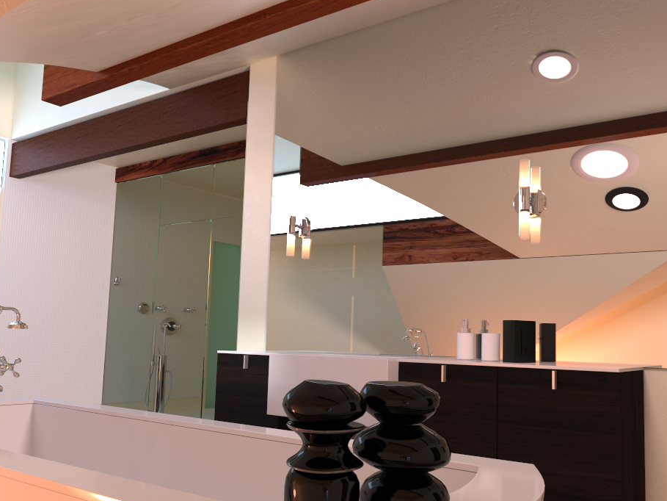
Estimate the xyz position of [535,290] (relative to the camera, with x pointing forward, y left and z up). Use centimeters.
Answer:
(265, -82, -16)

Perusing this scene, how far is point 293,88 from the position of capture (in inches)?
144

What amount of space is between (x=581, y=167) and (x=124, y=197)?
15.3 ft

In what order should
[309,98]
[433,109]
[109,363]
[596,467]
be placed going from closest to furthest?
[596,467], [433,109], [309,98], [109,363]

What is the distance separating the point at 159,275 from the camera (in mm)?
5743

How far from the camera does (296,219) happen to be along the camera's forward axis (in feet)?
11.4

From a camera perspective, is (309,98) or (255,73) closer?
(309,98)

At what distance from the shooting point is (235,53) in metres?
3.40

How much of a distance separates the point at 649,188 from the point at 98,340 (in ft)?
16.5

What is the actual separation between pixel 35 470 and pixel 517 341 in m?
1.76

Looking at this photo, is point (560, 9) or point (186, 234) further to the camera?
point (186, 234)

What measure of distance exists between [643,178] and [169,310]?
163 inches

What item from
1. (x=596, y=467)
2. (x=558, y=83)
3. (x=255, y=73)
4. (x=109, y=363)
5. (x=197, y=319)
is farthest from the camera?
(x=109, y=363)

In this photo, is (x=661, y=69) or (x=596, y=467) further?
(x=661, y=69)

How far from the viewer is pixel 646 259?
2.42 m

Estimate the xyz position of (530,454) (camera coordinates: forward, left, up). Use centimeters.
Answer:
(222, -68, -71)

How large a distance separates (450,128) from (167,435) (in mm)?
1847

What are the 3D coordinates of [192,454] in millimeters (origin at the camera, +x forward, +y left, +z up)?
(1942, 428, -617)

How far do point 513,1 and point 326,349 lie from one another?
1.82 metres

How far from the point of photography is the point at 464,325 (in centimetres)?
270

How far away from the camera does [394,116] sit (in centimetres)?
322

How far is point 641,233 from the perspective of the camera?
96.3 inches

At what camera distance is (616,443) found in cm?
206
